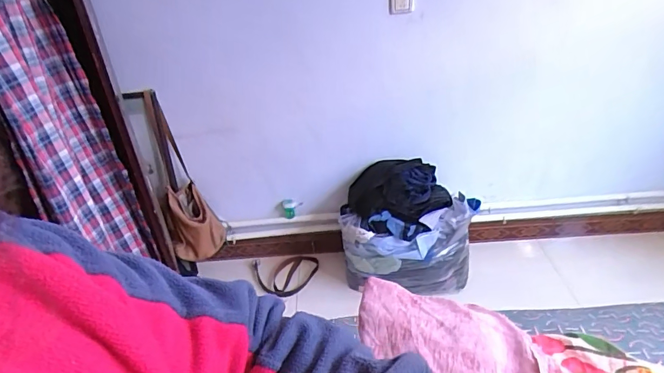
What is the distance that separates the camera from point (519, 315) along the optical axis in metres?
0.931

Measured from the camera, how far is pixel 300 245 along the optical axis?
1867 mm

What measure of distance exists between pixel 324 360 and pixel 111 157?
113.1 cm

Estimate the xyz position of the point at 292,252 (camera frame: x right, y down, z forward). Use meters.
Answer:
(-0.171, 0.290, 1.888)

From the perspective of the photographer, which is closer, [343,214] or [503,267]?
[343,214]

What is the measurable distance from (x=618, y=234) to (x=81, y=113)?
2155 mm

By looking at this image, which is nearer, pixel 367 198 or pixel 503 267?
pixel 367 198

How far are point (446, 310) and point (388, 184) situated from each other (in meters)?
0.872

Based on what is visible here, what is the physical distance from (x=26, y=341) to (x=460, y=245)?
5.205ft

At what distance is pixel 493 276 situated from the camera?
198.2 centimetres

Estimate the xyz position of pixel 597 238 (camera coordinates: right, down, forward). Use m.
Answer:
(1.204, 0.236, 1.955)

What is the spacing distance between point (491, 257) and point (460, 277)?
1.092 ft

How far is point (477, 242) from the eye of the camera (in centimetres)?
194.9

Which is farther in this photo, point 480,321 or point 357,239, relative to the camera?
point 357,239

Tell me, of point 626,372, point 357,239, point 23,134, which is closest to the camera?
point 626,372

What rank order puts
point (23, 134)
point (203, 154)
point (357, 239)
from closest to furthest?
point (23, 134) < point (357, 239) < point (203, 154)

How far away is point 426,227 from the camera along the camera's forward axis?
1563 mm

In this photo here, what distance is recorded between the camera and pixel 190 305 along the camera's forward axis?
11.99 inches

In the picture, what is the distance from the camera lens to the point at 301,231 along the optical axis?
182.0 centimetres

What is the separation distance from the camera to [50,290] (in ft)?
0.697

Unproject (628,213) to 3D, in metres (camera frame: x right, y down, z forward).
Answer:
(1.309, 0.118, 1.908)

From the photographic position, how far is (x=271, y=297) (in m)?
0.384

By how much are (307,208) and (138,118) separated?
710 mm
